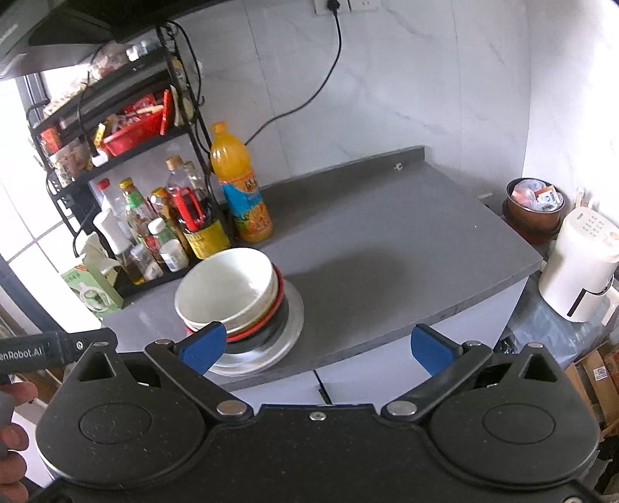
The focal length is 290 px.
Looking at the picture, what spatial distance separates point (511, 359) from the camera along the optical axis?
0.071 meters

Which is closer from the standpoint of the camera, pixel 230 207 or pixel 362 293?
pixel 362 293

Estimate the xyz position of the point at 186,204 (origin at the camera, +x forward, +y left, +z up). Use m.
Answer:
(0.549, 0.273, 0.110)

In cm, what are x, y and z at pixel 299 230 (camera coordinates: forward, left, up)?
(67.7, 4.2, 6.1)

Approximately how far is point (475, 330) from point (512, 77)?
0.913 metres

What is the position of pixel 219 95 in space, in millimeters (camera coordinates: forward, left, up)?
(597, 241, 399)

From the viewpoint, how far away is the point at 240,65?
0.564 m

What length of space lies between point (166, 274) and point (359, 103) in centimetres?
66.8

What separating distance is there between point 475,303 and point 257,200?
496 millimetres

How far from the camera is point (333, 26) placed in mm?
548

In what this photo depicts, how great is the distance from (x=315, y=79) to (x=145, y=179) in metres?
0.526

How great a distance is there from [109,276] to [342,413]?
31.50 inches

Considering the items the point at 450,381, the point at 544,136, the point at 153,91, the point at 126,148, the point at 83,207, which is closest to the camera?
the point at 450,381

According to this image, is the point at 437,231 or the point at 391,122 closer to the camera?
the point at 437,231

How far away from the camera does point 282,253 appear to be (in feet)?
2.055

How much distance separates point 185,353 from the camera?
0.093 m

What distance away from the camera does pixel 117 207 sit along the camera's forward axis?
58.2 cm

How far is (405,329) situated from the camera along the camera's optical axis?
437mm

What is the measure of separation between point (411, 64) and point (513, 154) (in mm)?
617

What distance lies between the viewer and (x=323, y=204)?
738 mm

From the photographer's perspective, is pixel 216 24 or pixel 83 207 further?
pixel 83 207

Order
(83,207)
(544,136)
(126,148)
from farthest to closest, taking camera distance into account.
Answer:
1. (544,136)
2. (83,207)
3. (126,148)

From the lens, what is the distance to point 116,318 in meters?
0.571
